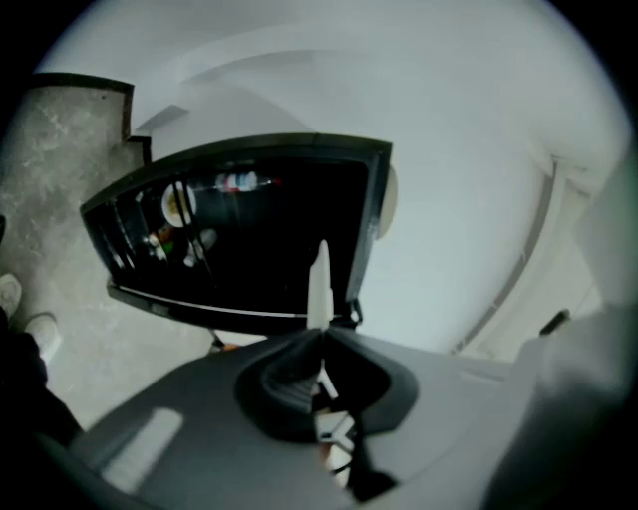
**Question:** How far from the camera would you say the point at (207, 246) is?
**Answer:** Around 50.0 centimeters

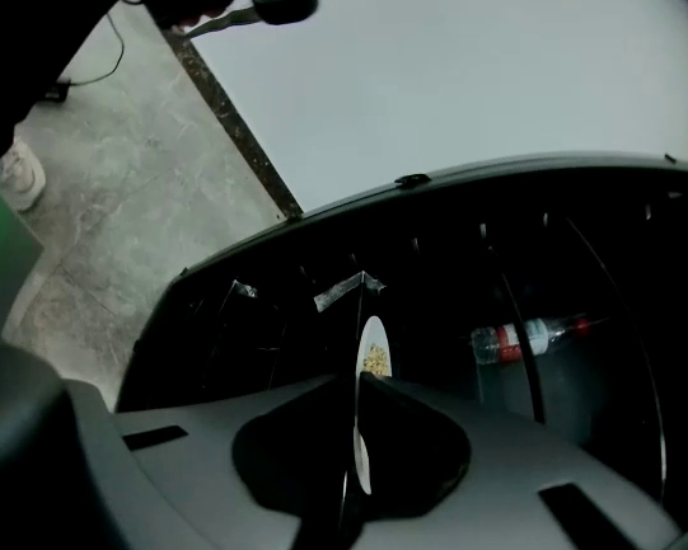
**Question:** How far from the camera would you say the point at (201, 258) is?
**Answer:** Around 46.1 centimeters

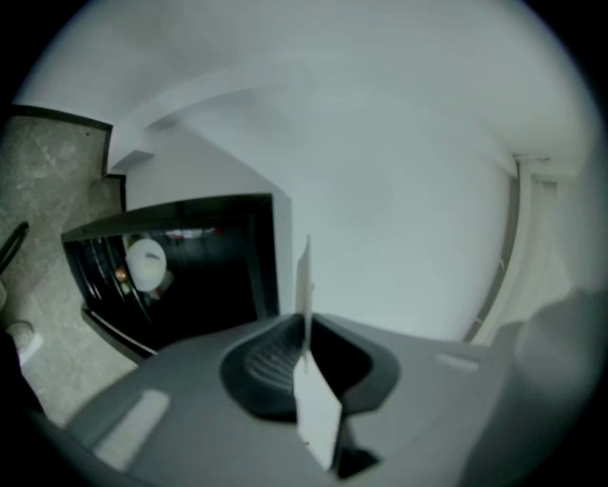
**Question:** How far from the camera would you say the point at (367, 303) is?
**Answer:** Around 58.9 centimeters

